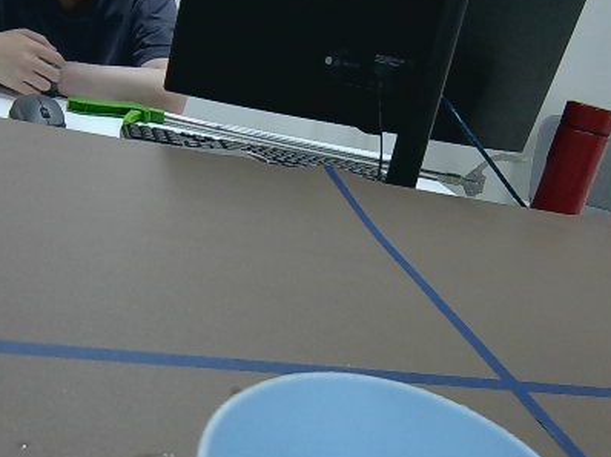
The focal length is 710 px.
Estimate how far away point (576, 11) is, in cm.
91.8
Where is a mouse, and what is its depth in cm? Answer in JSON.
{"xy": [34, 109], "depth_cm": 100.6}
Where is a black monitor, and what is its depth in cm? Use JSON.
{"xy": [329, 11], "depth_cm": 78.6}
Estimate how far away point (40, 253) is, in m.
0.39
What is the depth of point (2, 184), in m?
0.48
